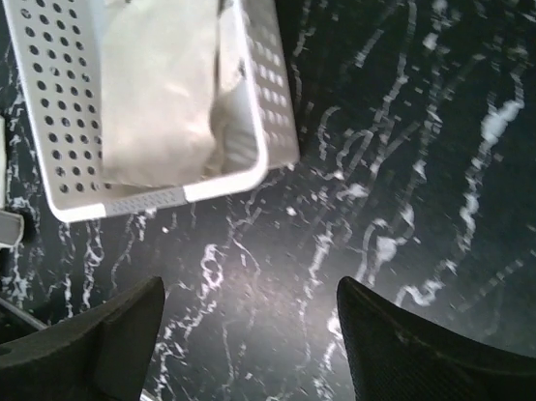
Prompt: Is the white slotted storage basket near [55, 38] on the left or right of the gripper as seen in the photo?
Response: left

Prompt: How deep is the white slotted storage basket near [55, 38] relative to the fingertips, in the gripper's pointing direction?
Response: approx. 26.9 cm

